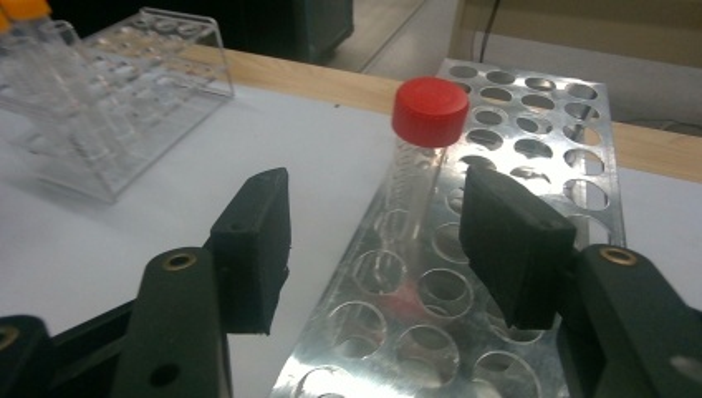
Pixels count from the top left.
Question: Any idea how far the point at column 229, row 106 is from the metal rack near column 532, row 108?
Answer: roughly 25.9 cm

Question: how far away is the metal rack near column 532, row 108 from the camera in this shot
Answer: roughly 20.4 cm

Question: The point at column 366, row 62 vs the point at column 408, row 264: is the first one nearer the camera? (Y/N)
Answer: N

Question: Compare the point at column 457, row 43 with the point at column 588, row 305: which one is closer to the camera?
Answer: the point at column 588, row 305

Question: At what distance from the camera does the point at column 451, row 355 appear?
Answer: roughly 11.1 cm

